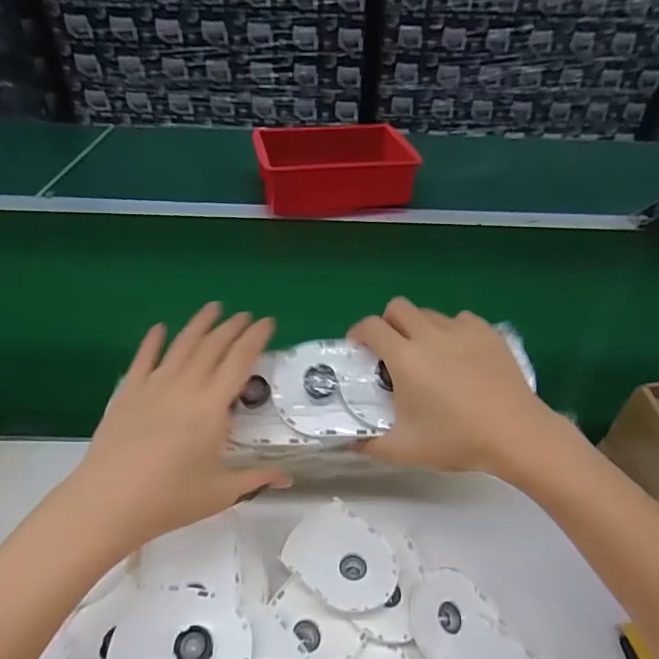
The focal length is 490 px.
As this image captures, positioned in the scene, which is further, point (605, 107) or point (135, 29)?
point (605, 107)

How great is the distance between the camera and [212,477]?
0.25 meters

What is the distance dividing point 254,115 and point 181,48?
0.37 m

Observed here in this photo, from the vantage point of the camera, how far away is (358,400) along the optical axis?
28.4 cm

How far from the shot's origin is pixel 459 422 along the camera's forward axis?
0.24m

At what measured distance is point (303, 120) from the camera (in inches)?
83.09

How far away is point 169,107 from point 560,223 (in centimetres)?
185.7

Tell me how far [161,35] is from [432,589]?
2.19m

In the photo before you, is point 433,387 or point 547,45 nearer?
point 433,387

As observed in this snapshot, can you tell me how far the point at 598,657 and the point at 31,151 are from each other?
8.007 ft

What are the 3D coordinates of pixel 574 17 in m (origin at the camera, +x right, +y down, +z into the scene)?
(0.939, -1.193, 1.874)

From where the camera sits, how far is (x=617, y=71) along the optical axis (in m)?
2.01

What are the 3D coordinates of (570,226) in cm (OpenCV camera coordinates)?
(38.9, -16.7, 79.2)

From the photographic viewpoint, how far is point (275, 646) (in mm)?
273

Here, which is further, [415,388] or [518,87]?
[518,87]

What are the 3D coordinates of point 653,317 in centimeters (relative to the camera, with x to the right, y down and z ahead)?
(52.5, -1.9, 79.4)

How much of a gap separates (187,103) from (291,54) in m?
0.50

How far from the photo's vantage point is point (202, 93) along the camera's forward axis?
6.771 feet

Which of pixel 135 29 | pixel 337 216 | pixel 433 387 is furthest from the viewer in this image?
pixel 135 29

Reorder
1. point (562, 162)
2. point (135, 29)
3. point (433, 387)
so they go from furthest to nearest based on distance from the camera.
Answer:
point (135, 29), point (562, 162), point (433, 387)

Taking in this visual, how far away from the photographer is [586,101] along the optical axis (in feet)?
6.86

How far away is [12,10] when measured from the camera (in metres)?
1.89

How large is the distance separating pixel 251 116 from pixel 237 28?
328 millimetres
